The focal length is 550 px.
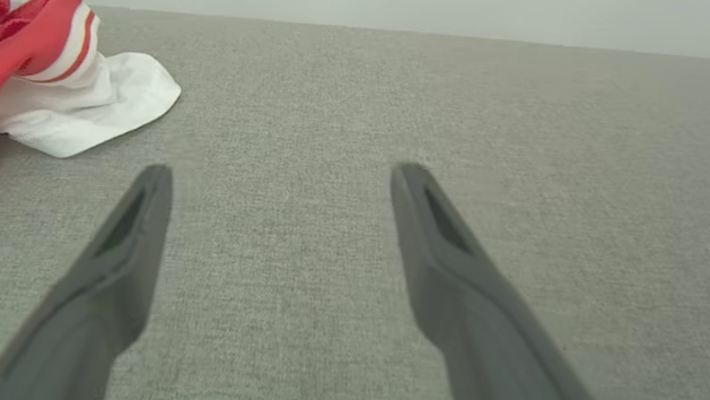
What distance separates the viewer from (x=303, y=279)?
219 mm

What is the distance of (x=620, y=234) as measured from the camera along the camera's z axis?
265 mm

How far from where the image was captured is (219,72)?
338 millimetres

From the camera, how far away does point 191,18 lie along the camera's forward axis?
1.403 ft

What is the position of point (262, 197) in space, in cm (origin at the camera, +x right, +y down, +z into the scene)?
(-4.2, -0.1, 24.9)

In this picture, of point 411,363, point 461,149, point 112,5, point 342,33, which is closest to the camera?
point 411,363

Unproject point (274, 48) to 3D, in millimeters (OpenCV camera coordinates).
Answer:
(-56, -109, 386)

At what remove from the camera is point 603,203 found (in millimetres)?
279

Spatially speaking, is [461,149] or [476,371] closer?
[476,371]

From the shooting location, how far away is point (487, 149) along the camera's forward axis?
301 millimetres

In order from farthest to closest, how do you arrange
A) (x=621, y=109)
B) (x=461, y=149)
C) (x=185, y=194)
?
(x=621, y=109) → (x=461, y=149) → (x=185, y=194)

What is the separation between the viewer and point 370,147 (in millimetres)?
288

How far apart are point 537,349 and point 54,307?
0.205 feet

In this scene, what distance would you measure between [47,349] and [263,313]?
143 millimetres

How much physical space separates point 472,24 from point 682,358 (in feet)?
1.573

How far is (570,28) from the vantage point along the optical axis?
0.638 m

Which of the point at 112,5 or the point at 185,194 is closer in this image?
the point at 185,194

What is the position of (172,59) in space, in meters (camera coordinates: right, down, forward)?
(-0.120, -0.093, 0.348)

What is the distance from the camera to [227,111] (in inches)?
11.84

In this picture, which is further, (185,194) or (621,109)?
(621,109)

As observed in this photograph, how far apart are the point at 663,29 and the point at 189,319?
2.108 feet

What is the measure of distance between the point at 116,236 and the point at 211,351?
0.388ft

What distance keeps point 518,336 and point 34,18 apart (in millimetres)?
284
